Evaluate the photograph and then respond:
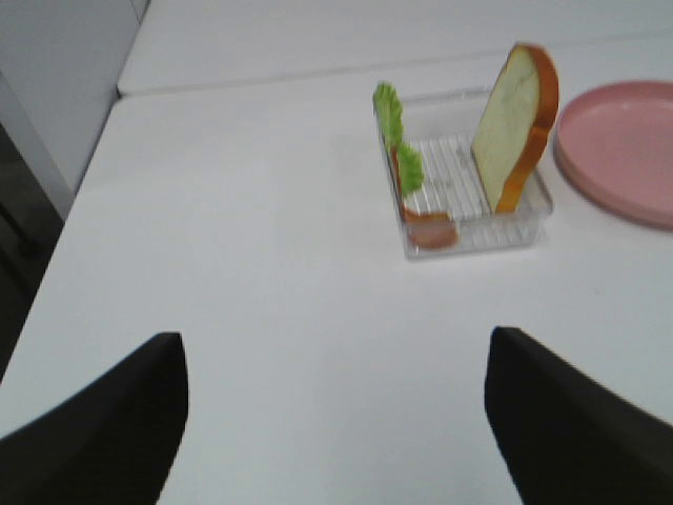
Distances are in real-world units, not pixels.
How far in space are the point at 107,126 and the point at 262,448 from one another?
1.565 ft

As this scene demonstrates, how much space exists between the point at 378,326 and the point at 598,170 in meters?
0.291

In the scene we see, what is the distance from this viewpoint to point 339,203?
21.21 inches

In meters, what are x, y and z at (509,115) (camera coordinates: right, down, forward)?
(0.161, -0.105, 0.481)

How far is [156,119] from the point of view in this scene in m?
0.669

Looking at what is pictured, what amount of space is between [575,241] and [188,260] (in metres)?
0.364

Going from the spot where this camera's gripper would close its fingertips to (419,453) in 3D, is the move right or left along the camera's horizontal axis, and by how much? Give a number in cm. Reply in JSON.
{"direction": "right", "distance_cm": 5.8}

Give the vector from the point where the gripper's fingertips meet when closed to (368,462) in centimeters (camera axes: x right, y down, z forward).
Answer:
(2.3, 12.8, 23.9)

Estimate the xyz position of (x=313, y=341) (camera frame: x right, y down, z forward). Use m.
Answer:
(-0.017, 0.092, 0.428)

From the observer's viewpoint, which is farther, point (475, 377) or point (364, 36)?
point (364, 36)

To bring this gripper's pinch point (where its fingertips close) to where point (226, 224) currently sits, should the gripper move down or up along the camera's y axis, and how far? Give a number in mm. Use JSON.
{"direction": "up", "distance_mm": 37}

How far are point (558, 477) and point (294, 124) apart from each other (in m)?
0.584

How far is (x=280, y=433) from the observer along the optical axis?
14.85 inches

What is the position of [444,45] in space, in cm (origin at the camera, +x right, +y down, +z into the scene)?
(15.6, -26.2, 74.5)

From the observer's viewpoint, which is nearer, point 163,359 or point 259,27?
point 163,359

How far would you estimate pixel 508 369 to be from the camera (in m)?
0.107

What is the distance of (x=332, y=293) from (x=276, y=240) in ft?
0.286

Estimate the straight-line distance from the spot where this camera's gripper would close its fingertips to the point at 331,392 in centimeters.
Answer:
29.0

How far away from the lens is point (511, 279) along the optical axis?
1.502ft

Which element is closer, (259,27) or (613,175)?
(613,175)

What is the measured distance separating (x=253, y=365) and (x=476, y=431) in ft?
0.575

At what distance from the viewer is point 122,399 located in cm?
8.8

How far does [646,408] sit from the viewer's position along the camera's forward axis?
1.220 feet

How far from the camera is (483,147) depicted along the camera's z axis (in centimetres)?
54.3

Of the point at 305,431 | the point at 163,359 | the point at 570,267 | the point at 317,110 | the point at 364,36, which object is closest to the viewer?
the point at 163,359

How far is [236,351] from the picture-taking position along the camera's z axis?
42.7cm

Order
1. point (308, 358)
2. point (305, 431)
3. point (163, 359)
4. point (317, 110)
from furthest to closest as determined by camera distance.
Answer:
1. point (317, 110)
2. point (308, 358)
3. point (305, 431)
4. point (163, 359)
